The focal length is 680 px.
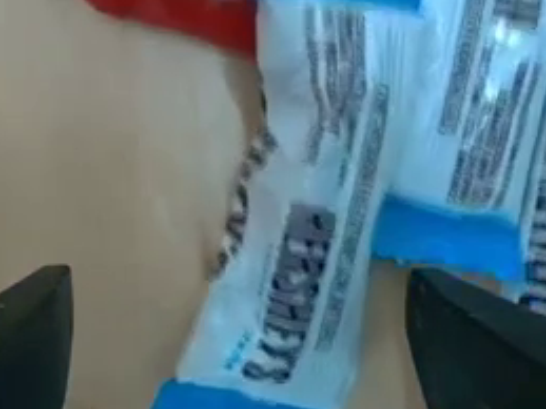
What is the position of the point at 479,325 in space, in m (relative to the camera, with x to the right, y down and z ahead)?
(0.025, 0.015, 0.090)

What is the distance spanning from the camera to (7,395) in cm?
7.4

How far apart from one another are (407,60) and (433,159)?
0.061ft

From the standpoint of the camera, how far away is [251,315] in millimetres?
118

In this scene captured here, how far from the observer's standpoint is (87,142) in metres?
0.124

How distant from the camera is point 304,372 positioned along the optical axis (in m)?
0.120

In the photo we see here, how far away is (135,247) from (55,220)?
16mm

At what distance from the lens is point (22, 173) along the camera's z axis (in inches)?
4.78

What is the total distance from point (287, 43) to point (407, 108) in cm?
2.5

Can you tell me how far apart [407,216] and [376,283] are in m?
0.018

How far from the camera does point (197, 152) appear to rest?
129mm

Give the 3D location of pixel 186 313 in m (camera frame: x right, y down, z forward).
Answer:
(-0.017, 0.021, 0.130)

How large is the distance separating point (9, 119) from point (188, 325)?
51 millimetres

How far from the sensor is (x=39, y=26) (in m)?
0.121

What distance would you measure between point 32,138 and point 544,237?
9.6 centimetres

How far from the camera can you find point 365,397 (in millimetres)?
139

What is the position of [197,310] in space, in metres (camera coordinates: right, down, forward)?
(-0.015, 0.020, 0.130)

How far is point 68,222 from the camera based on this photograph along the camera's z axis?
0.406 feet
